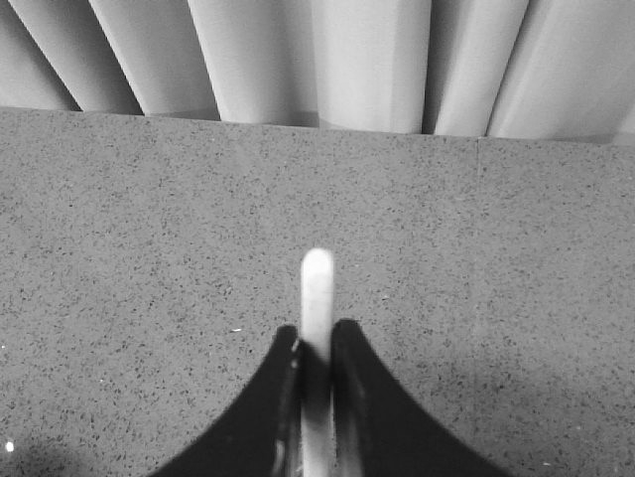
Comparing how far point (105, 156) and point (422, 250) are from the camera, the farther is point (105, 156).
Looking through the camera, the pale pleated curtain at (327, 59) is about 404 mm away.
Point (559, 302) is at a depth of 319 mm.
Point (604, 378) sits 289 mm from the camera.
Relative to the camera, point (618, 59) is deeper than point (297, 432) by 286 mm.
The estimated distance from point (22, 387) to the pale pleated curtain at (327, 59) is 325 mm.
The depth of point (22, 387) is 320 mm.
